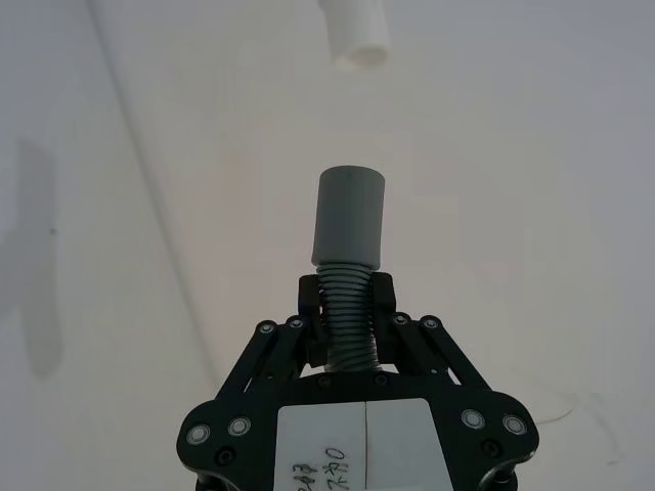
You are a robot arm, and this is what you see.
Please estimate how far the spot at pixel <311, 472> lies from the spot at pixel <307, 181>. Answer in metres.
0.408 metres.
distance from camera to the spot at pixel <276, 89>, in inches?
18.5 inches.
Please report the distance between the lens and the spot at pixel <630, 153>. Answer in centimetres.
38.7 centimetres.
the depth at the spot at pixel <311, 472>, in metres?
0.095 metres.
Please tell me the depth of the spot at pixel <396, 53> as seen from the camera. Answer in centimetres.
44.3 centimetres.
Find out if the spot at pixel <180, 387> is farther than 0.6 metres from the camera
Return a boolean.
False
